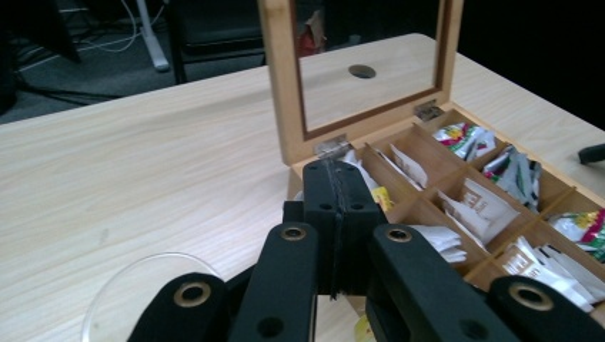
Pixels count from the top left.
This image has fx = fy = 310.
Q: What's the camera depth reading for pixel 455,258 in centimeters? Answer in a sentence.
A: Pixel 455,258 lies at roughly 23.5 centimeters from the camera.
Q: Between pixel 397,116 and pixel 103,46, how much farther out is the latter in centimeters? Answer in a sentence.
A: The range offset of pixel 103,46 beyond pixel 397,116 is 149.0 centimeters.
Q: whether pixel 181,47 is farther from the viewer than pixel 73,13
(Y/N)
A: N
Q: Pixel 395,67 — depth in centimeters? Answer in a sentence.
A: Pixel 395,67 sits 32.0 centimeters from the camera.
